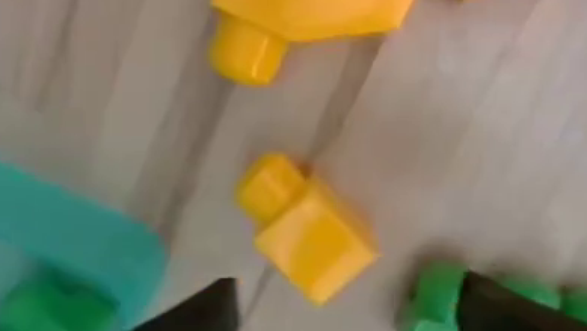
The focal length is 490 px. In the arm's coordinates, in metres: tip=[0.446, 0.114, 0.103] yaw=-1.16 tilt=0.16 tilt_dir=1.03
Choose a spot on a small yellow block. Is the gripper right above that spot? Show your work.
Small yellow block: at (308, 235)
Going straight down, the gripper lands at: (349, 216)
Error right in the picture: about -0.014 m
Error up in the picture: about -0.006 m
Picture right, in the arm's axes = (cos(yaw), sin(yaw)) = (cos(-1.16), sin(-1.16)) = (0.399, -0.917)
Picture up, in the arm's axes = (-sin(yaw), cos(yaw)) = (0.917, 0.399)
Move = error right * picture right + error up * picture up = -0.014 * (0.399, -0.917) + (-0.006) * (0.917, 0.399) = (-0.011, 0.010) m
New position = tip + move = (0.446, 0.114) + (-0.011, 0.010) = (0.435, 0.124) m
Distance to move = sqrt((-0.011)^2 + 0.010^2) = 0.015 m
Lined up (within 0.02 m)? 0.015 < 0.02, so yes
